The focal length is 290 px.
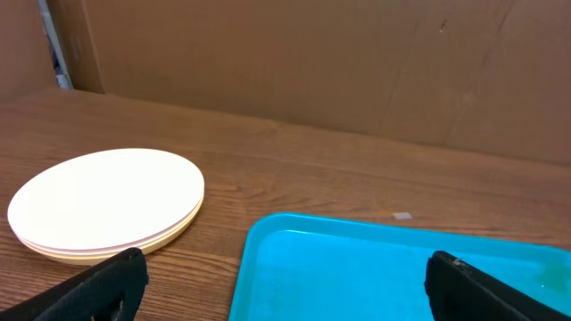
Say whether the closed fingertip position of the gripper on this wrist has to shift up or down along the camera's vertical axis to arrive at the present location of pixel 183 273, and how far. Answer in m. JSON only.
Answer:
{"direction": "down", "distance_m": 0.073}

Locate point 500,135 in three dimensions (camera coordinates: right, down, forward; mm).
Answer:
(446, -55, 597)

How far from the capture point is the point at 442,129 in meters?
0.600

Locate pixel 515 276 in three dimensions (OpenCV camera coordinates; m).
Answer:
(0.257, 0.129, 0.321)

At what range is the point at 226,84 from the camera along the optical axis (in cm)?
61.1

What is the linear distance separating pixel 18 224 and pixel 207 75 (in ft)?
1.408

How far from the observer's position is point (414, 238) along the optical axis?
34.5cm

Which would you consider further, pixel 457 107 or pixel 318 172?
pixel 457 107

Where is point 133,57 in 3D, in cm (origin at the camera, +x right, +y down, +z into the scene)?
(-33.0, -22.5, 62.1)

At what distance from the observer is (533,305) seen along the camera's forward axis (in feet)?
0.200

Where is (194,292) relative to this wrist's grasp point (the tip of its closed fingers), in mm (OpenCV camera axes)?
(-81, 84, 165)

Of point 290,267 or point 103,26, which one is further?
point 103,26

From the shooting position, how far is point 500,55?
1.684 feet

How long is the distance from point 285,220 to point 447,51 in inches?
17.07

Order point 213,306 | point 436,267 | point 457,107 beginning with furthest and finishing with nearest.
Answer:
point 457,107 → point 213,306 → point 436,267

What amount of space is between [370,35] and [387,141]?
21.2cm

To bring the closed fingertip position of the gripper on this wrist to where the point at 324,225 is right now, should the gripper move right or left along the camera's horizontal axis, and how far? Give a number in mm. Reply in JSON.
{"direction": "right", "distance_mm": 46}

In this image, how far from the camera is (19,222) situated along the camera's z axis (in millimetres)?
262

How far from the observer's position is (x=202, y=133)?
528mm

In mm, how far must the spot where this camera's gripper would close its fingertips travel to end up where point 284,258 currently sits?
219

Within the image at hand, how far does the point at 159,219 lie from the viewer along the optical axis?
322 mm

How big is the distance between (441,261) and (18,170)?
0.487 m

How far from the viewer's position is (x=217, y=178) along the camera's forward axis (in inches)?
16.28

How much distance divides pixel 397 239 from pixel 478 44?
39.9cm

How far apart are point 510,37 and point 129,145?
66.6 centimetres

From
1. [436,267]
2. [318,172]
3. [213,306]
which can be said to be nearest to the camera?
[436,267]
